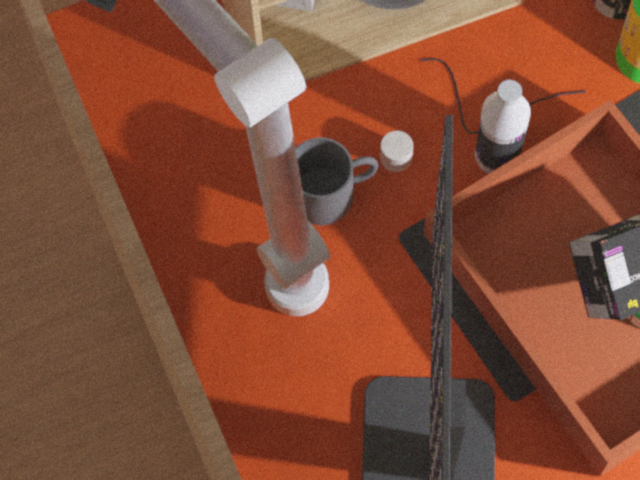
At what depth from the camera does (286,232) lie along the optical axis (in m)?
1.958

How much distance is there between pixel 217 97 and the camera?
7.540 feet

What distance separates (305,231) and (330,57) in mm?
407

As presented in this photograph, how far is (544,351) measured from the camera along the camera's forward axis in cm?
214.8

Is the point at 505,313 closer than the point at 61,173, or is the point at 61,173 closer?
the point at 505,313

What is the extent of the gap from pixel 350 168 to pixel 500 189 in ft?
0.687

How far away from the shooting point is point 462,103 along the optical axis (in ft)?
7.501

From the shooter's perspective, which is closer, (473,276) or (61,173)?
(473,276)

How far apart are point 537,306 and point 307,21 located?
20.81 inches

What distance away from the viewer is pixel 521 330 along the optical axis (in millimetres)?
2083

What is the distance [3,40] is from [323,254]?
5.126ft

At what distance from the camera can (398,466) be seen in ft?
6.859

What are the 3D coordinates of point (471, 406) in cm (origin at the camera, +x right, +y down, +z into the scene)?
(19.6, 21.6, 211.7)

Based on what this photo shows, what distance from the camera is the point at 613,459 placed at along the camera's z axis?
2020 millimetres

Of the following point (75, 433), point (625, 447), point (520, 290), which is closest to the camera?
point (625, 447)

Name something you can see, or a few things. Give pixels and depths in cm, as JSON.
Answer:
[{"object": "mug", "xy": [328, 178], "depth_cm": 224.5}]

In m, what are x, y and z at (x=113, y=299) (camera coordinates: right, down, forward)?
(-0.403, 0.116, 3.189)

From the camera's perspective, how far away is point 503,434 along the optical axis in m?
2.113
